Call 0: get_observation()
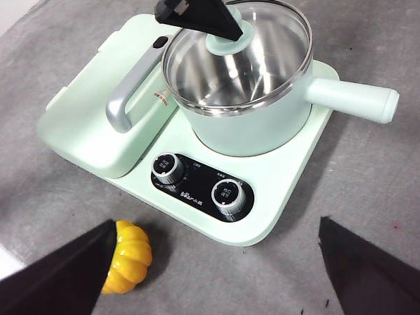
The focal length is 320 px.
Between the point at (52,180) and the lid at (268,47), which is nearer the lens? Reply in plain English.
It's the lid at (268,47).

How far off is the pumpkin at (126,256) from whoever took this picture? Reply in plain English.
Approximately 352 millimetres.

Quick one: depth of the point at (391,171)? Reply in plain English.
I'd estimate 363 millimetres.

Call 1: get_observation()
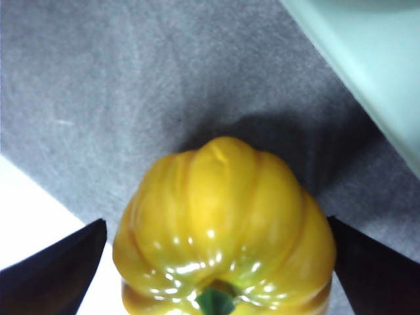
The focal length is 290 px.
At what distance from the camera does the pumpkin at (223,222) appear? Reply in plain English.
I'd estimate 86 millimetres.

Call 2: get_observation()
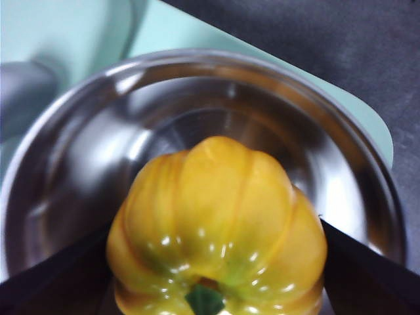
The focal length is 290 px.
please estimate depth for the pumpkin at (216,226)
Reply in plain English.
The depth is 77 millimetres.

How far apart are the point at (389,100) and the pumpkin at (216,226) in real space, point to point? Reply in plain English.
It comes to 211 millimetres.

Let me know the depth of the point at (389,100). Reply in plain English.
Roughly 229 millimetres from the viewpoint.

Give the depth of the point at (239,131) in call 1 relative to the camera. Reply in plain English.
I'd say 126 millimetres.

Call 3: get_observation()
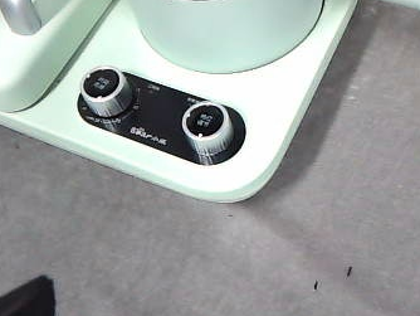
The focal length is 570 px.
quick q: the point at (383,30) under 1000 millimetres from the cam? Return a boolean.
true

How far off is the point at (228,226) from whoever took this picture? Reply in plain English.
430 millimetres or so.

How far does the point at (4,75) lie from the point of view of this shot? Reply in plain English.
The camera is 425 millimetres from the point at (4,75).

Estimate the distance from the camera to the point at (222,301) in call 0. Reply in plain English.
347 millimetres from the camera.

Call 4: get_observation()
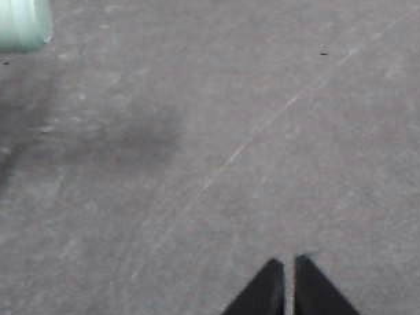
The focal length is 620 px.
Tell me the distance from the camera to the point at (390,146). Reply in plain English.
Around 347 millimetres.

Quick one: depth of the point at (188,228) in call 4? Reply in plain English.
It's about 306 millimetres away.

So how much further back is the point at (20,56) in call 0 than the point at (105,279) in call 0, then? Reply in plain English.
Depth difference is 607 millimetres.

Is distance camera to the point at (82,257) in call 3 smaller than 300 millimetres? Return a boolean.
false

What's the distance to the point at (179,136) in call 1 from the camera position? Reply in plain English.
I'd estimate 132 millimetres.

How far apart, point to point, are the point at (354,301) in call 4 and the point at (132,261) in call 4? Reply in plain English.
I'd say 102 millimetres.

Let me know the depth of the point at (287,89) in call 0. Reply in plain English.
Approximately 294 millimetres.

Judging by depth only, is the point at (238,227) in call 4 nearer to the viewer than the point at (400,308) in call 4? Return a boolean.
false

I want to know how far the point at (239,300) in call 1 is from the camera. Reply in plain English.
Depth: 93 millimetres.

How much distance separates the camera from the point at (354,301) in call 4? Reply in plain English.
Around 261 millimetres.

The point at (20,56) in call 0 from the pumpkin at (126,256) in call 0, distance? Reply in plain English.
Roughly 600 millimetres.

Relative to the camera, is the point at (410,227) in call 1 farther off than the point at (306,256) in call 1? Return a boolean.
true

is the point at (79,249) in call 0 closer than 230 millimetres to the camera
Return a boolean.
true

